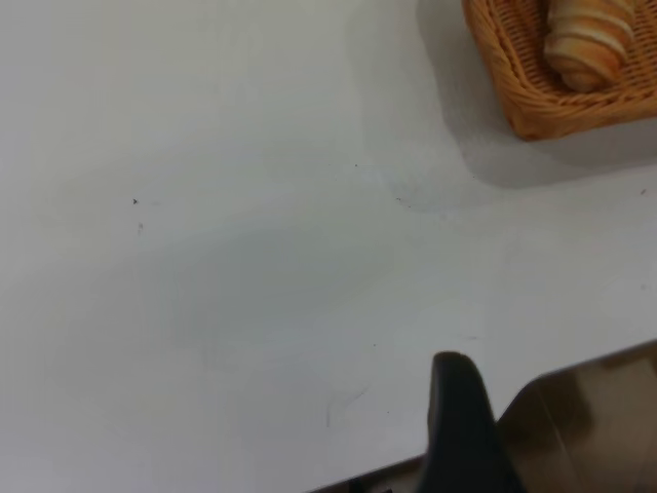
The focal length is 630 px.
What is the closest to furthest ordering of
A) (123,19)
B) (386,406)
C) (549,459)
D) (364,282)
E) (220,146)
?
(386,406), (364,282), (220,146), (123,19), (549,459)

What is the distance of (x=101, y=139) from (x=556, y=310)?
356mm

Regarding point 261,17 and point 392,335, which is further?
point 261,17

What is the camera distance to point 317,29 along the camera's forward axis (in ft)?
1.708

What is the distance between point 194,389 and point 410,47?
0.315 m

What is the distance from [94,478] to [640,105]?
16.06 inches

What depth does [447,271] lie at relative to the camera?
0.443 meters

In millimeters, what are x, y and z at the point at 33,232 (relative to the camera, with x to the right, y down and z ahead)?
(-216, -15, 454)

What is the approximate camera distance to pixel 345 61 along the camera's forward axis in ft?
1.670

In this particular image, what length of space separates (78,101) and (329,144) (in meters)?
0.199

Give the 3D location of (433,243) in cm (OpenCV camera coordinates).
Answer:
(7.0, -0.7, 45.1)

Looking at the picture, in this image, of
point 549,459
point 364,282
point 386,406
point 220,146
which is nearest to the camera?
point 386,406

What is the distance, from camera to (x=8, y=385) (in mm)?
414

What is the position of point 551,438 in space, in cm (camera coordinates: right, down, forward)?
(40.4, 34.5, 118.7)

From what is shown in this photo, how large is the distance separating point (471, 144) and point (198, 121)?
211 mm

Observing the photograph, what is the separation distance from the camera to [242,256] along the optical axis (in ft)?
1.469

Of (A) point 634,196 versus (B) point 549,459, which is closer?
(A) point 634,196

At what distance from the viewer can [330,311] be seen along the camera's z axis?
0.432 metres

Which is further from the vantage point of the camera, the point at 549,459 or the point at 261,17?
the point at 549,459

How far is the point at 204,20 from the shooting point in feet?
1.717

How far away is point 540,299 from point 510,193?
3.25 inches

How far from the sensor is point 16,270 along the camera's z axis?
1.454 ft

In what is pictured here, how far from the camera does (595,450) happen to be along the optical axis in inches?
46.41
